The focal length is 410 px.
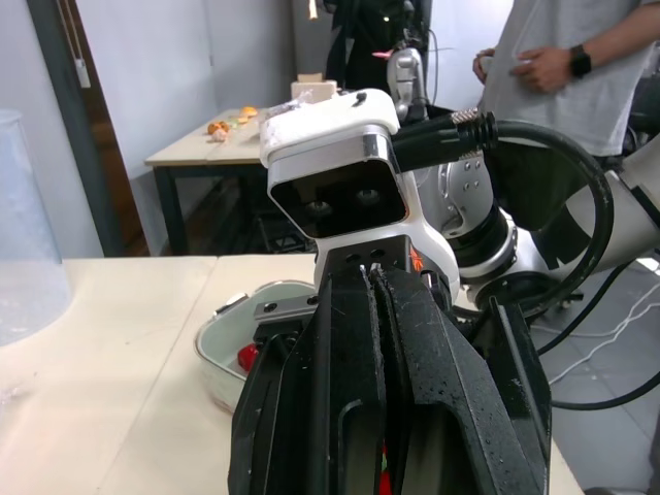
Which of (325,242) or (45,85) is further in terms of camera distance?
(45,85)

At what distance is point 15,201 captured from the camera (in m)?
0.511

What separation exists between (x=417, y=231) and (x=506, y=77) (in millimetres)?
982

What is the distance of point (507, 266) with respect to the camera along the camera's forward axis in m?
0.300

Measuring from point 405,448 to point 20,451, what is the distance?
0.450 m

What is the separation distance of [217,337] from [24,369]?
248 mm

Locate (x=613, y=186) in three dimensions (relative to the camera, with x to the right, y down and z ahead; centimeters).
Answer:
(19.0, -4.2, 27.2)

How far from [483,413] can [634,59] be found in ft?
3.795

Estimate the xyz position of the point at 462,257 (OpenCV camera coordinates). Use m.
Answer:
(0.095, 0.007, 0.296)

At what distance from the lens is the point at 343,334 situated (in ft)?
0.213

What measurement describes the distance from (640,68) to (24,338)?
50.09 inches

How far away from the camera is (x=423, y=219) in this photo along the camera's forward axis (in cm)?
15.2

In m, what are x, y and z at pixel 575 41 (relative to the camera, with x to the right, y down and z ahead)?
(0.552, -0.466, 0.909)

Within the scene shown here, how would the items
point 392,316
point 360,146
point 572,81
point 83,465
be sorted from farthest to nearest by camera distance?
point 572,81 → point 83,465 → point 360,146 → point 392,316

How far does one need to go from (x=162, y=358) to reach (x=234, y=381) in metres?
0.157

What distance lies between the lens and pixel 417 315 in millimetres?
71

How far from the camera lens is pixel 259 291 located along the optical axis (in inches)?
18.03

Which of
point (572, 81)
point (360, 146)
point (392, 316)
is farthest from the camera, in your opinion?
point (572, 81)

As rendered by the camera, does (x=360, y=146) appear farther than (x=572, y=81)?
No

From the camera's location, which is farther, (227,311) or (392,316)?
(227,311)

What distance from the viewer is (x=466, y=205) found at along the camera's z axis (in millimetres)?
268

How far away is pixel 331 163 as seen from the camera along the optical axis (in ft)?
0.403

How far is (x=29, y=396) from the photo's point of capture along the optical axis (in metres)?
0.424
